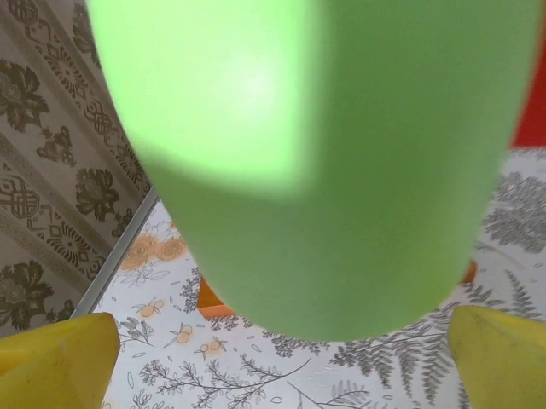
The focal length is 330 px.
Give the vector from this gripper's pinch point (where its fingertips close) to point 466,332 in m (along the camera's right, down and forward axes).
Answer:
(0.047, -0.001, -0.009)

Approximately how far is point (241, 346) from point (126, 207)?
0.297 meters

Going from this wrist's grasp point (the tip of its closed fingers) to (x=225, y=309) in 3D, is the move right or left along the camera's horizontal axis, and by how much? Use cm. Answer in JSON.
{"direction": "left", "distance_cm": 4.2}

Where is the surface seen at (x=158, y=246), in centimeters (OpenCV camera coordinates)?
(-12.4, 4.4, 34.9)

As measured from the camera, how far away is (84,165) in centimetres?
39.5

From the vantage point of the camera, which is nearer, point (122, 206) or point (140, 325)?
point (140, 325)

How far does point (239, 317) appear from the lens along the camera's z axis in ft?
0.884

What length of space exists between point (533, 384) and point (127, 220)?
0.476m

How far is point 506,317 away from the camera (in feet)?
0.268

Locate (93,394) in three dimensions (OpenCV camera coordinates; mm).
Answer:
(-46, 48, 84)

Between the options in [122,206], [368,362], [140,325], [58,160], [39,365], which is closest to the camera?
[39,365]

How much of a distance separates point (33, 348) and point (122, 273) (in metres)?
0.284

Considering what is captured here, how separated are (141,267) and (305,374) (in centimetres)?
19.6

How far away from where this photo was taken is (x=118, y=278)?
330 millimetres

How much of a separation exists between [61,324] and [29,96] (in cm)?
34.5

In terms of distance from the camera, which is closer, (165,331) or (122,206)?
(165,331)

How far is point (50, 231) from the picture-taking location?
352 mm

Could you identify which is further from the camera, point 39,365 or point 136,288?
point 136,288

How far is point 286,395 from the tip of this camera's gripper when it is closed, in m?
0.158

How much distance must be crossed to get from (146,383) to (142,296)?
8.1cm

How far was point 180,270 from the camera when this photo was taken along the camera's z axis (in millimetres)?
319

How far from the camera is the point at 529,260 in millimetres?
245

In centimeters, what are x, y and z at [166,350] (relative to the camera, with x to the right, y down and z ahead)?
(-8.7, 11.7, 26.4)

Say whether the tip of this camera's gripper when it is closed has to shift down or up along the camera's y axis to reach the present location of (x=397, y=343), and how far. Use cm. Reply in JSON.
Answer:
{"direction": "down", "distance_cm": 6.1}

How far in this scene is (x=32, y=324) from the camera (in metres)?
0.331

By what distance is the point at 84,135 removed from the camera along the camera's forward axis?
0.397m

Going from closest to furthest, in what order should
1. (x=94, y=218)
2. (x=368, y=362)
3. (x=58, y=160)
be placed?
(x=368, y=362)
(x=58, y=160)
(x=94, y=218)
